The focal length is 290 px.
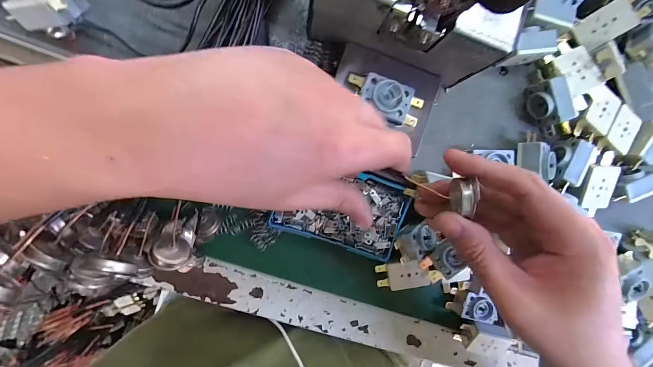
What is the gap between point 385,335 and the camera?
0.294 meters

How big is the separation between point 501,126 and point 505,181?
0.140 metres

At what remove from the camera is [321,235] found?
26.4 centimetres

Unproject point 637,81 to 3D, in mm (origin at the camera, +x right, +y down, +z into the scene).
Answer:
(261, -85, 245)

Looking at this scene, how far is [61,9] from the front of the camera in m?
0.189

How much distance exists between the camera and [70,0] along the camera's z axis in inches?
7.60

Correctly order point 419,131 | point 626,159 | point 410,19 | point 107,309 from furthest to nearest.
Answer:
point 107,309 > point 626,159 > point 419,131 > point 410,19

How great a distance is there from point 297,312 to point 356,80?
0.218 metres

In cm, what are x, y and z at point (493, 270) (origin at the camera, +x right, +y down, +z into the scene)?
(9.1, 4.7, 15.8)

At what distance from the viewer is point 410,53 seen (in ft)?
0.677

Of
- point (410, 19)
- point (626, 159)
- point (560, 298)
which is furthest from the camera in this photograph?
point (626, 159)

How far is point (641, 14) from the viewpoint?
0.238m

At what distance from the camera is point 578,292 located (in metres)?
0.144

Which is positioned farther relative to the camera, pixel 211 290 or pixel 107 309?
pixel 107 309

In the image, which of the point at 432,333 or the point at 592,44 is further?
the point at 432,333

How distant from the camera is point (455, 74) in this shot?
0.724ft

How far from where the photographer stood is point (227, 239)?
282 millimetres

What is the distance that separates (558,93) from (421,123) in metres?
0.118

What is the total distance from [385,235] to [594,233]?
150 millimetres

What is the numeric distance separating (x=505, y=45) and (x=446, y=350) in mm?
288

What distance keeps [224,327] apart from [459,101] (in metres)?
0.320

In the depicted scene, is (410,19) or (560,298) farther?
(410,19)

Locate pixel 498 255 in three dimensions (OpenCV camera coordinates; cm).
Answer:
(9.4, 3.9, 15.9)
